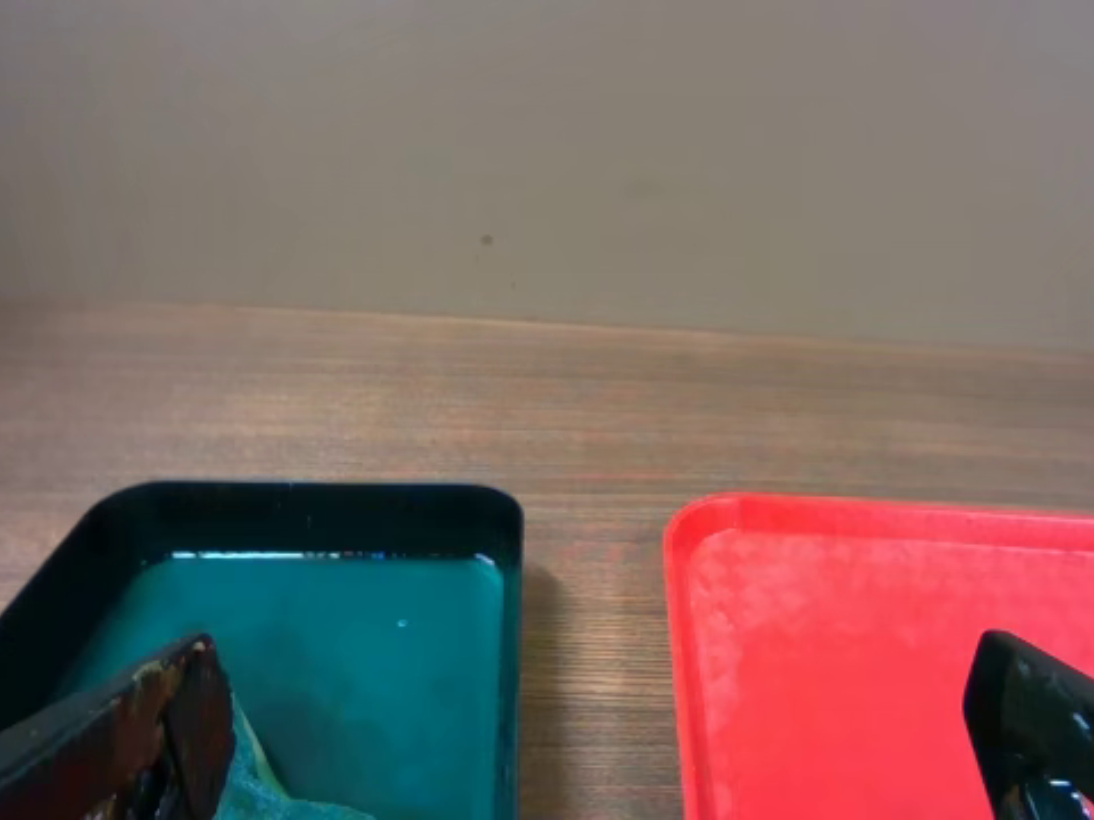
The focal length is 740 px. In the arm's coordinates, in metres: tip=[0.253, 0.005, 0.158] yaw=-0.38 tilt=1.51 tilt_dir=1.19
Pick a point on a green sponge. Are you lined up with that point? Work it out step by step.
Green sponge: pixel (263, 771)
Going straight down, the gripper lands: below the picture
Offset right in the picture ≈ -0.105 m
Offset up in the picture ≈ 0.093 m
Picture right, in the arm's axes = (cos(yaw), sin(yaw)) = (cos(-0.38), sin(-0.38)) = (0.929, -0.371)
Picture up, in the arm's axes = (-sin(yaw), cos(yaw)) = (0.371, 0.929)
Move = offset right × picture right + offset up × picture up = -0.105 × (0.929, -0.371) + 0.093 × (0.371, 0.929) = (-0.063, 0.125) m
New position = tip + move = (0.253, 0.005) + (-0.063, 0.125) = (0.190, 0.130) m
Distance to move = √((-0.063)² + 0.125²) = 0.140 m
Lined up (within 0.02 m)? 0.140 ≥ 0.02, so no
